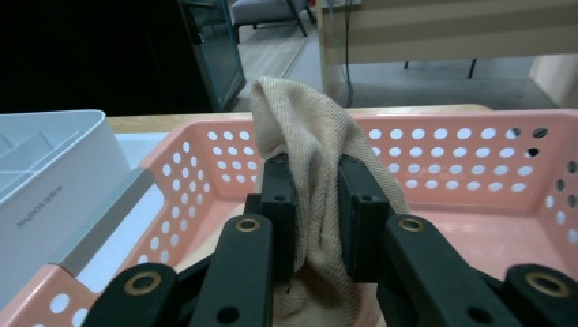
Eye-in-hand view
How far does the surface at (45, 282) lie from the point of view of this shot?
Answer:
14.4 cm
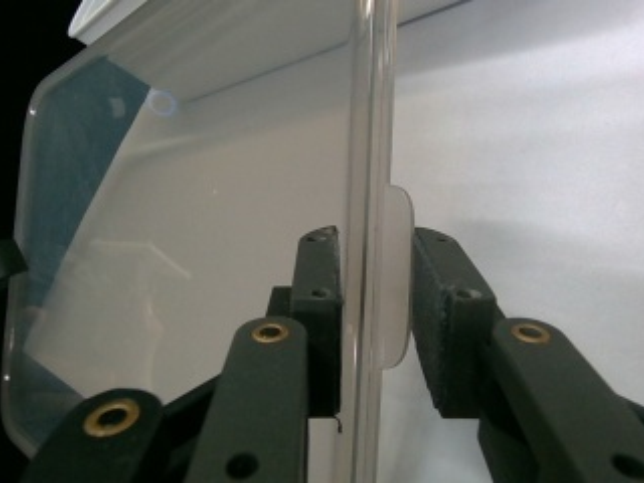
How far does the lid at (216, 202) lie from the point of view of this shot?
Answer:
23.2 cm
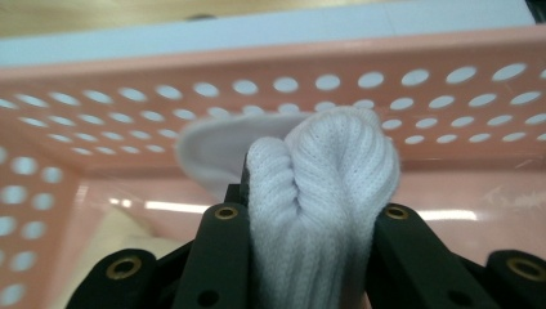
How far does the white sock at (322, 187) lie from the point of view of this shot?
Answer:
7.5 cm
